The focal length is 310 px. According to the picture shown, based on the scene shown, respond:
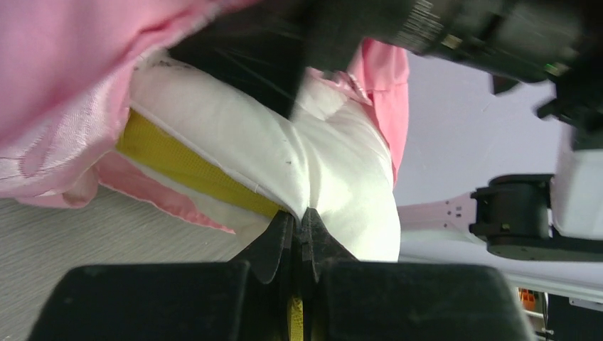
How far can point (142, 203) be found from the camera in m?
0.324

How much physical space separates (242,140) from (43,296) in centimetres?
25.0

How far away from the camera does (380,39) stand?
15.4cm

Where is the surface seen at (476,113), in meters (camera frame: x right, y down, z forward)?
(0.410, -0.139, 0.713)

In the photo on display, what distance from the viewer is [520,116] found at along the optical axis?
0.672 meters

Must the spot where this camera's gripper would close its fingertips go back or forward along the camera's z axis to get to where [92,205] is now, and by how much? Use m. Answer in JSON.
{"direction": "forward", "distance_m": 0.132}

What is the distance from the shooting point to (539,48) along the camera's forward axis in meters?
0.142

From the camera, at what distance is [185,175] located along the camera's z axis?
158 mm

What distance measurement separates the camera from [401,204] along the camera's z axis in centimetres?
87.5

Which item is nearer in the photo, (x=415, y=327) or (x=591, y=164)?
(x=415, y=327)

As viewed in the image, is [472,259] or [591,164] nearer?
[591,164]

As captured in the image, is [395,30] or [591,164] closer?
[395,30]

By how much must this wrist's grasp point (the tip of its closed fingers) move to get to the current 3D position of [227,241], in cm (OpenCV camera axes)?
(-10.2, 8.0, 28.4)

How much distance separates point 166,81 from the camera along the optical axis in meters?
0.143

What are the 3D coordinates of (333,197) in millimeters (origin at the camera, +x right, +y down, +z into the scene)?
(17, 13, 158)

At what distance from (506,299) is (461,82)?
0.794 metres

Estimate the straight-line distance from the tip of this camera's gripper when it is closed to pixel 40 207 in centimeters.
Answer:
23.2

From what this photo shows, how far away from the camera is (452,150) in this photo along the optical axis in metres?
0.764

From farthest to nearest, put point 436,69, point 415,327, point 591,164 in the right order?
point 436,69, point 591,164, point 415,327

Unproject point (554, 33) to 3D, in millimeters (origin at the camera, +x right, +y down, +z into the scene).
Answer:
(115, -63, 138)

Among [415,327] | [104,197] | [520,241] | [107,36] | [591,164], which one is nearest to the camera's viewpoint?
[415,327]

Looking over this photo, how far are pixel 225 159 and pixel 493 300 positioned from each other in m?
0.118

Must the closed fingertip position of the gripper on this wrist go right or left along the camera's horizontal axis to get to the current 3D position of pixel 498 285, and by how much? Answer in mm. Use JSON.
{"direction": "right", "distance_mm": 23}

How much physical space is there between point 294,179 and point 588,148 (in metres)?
0.186

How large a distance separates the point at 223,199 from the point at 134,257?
22.3cm

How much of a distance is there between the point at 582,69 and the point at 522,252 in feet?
0.891

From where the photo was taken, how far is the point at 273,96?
0.153 meters
